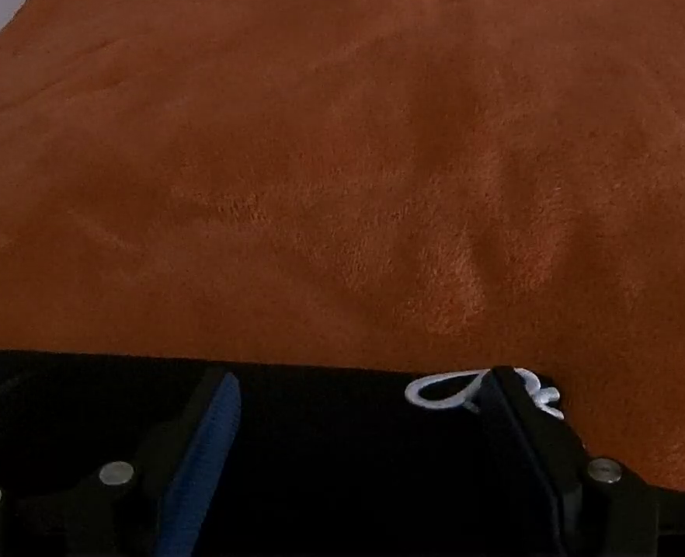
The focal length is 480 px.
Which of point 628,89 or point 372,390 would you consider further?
point 628,89

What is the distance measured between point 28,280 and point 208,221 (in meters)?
0.092

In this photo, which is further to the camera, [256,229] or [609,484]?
[256,229]

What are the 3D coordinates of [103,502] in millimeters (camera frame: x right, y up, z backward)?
(-40, -38, -66)

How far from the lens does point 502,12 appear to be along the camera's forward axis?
20.4 cm

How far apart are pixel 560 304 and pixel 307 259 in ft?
0.244

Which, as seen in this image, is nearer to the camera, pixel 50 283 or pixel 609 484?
pixel 609 484

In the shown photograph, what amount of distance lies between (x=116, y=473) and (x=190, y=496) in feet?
0.048

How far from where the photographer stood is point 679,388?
93mm

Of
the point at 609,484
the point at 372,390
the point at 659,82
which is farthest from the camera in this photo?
the point at 659,82

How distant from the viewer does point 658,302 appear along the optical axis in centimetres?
10.7

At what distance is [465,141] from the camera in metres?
0.161

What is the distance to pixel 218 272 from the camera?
5.96 inches

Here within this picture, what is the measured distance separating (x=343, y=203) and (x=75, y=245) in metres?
0.117

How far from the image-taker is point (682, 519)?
0.062 metres

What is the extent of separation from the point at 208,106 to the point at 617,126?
0.183 meters

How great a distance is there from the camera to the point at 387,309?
0.419 ft

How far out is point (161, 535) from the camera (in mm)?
66

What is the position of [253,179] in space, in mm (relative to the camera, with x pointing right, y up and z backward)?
(-34, 37, -176)

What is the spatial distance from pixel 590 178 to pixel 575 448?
95mm

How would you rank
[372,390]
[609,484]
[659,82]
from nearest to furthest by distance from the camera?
[609,484]
[372,390]
[659,82]

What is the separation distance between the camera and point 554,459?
0.075m

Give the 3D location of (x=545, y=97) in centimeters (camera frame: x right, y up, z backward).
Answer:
(7.9, 7.0, -16.5)
